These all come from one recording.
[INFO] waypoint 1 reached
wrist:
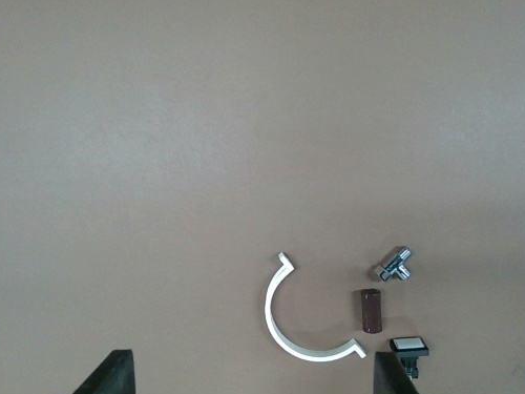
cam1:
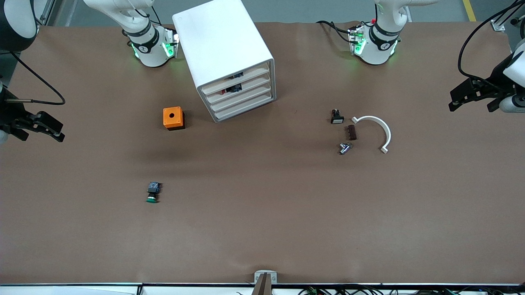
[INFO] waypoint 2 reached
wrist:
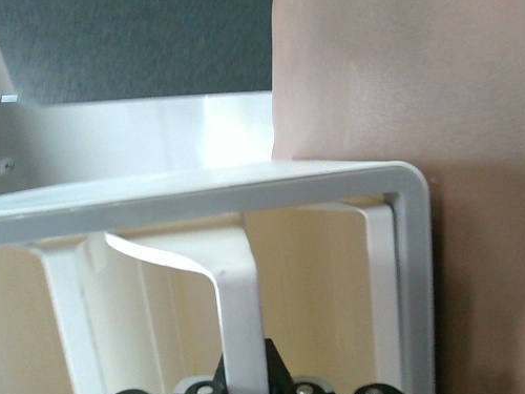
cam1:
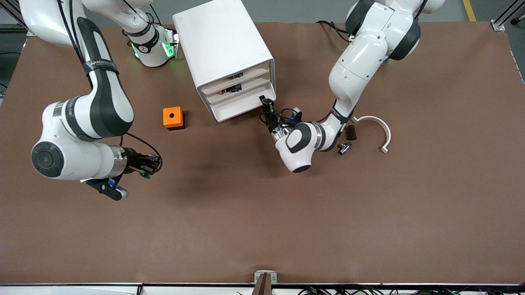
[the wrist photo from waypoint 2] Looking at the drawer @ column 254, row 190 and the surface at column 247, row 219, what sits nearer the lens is the drawer @ column 254, row 190.
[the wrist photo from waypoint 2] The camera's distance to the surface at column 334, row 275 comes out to 23 cm.
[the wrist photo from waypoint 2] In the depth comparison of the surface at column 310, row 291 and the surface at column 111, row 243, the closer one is the surface at column 111, row 243.
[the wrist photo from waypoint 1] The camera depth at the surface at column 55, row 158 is 62 cm.
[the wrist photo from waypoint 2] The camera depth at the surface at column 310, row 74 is 38 cm.
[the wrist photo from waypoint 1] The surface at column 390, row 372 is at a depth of 13 cm.
